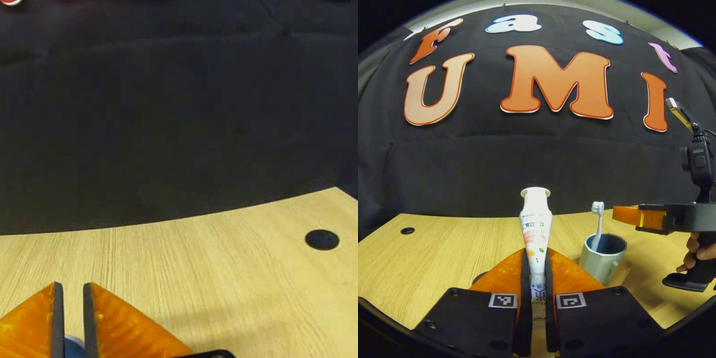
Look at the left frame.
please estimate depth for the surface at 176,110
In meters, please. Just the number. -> 0.351
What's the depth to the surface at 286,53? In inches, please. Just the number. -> 13.3
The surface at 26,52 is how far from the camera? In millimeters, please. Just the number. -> 278
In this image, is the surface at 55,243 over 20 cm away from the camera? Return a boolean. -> True
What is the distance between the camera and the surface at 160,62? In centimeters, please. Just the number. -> 31.8
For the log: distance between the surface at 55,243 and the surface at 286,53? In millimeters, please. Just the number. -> 440
